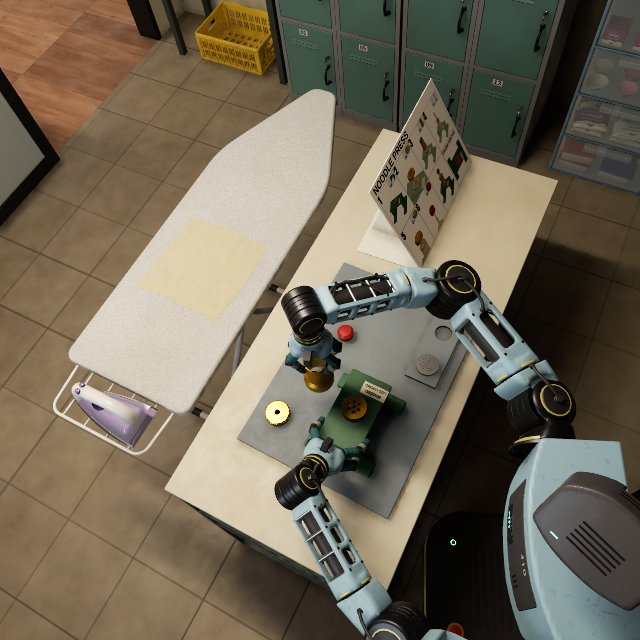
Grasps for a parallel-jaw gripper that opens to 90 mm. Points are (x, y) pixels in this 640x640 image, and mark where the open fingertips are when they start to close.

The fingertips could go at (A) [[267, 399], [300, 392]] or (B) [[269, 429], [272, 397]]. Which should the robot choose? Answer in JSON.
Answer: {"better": "B", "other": "misses"}

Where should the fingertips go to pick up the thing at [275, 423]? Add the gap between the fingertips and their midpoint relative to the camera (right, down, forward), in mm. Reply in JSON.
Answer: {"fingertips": [[261, 420], [293, 406]], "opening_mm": 85, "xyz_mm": [-102, 227, 1443]}

